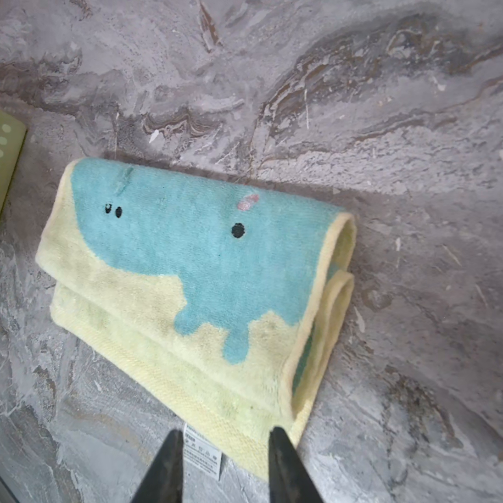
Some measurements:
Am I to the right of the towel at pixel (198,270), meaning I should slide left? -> yes
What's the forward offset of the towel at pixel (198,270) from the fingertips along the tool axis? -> 4.4 in
